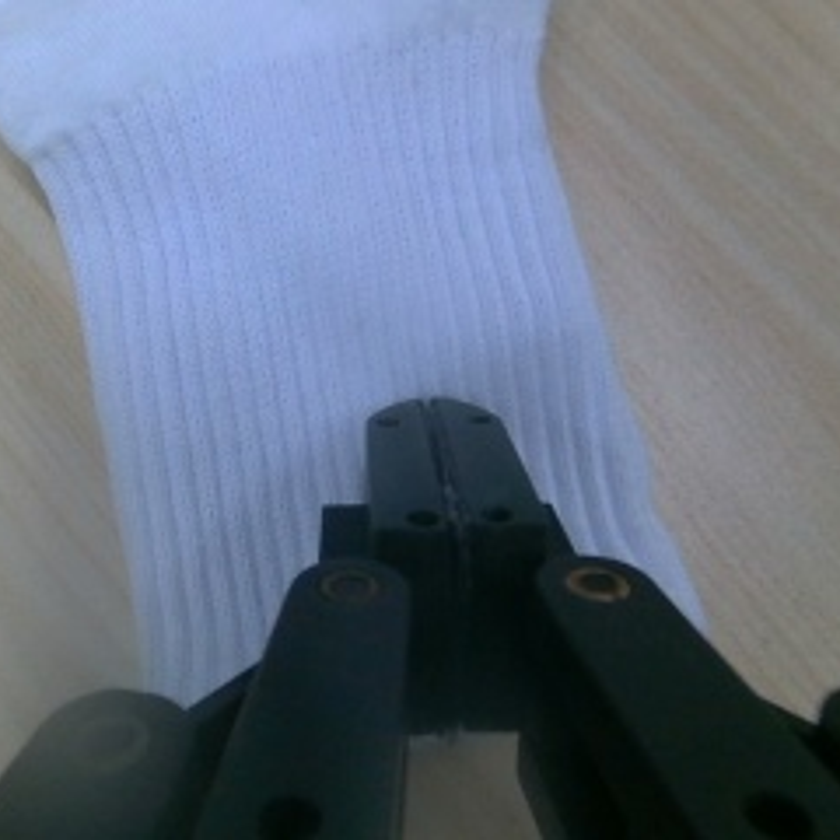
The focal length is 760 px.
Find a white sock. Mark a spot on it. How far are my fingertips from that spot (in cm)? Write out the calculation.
Where the fingertips would meet: pixel (419, 463), depth ≈ 11.2 cm
White sock: pixel (285, 148), depth ≈ 10.9 cm
Forward = object depth - fingertip depth = 10.9 - 11.2 = -0.3 cm
Right of the fingertips ≈ -1.9 cm
Down from the fingertips ≈ -4.5 cm
Distance = sqrt(forward^2 + right^2 + down^2) = sqrt((-0.3)^2 + (-1.9)^2 + (-4.5)^2) = 4.9 cm
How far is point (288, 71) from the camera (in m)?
0.109
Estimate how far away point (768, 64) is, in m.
0.118
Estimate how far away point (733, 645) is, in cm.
11.6
